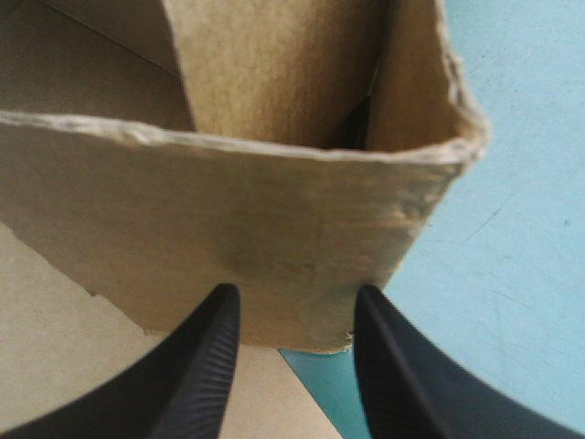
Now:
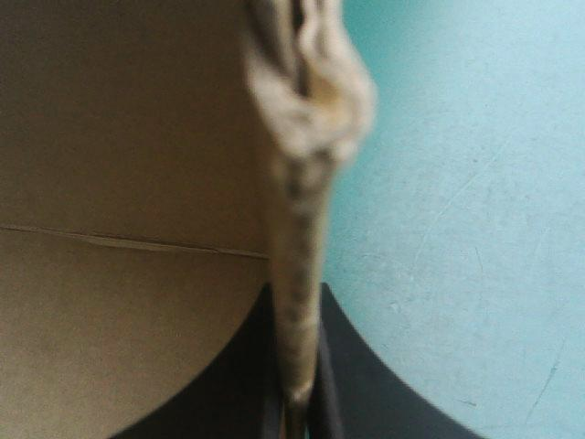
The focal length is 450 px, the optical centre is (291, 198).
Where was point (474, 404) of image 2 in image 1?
[425, 235]
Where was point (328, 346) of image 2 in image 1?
on the gripper
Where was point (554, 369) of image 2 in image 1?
[488, 223]
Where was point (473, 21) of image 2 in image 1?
out of view
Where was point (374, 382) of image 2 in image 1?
on the gripper
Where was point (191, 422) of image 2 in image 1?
on the gripper
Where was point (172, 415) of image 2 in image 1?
on the gripper
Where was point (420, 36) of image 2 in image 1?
out of view
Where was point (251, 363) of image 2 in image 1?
on the gripper
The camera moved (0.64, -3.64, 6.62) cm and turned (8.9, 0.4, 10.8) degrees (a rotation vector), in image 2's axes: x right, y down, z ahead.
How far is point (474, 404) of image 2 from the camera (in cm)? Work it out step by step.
In image 1: (425, 235)
Lens distortion: small
Without the rotation = (425, 235) rotated by (-8.9, -0.4, -10.8) degrees = (436, 280)
Disparity in y = 280 - 404 = -124 px
Pixels from centre = 280 - 198 = 82 px
Depth = (focal length * move down - pixels from centre * move ahead) / disparity = (450 * (-3.64) - 82 * 6.62) / (-124) = (-1638 - 542.84) / (-124) = -2180.84 / (-124) = 17.6 cm
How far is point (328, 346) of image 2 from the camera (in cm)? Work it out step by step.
In image 1: it moves with the camera, so can't triangulate
Depth by eye: about 8.7 cm
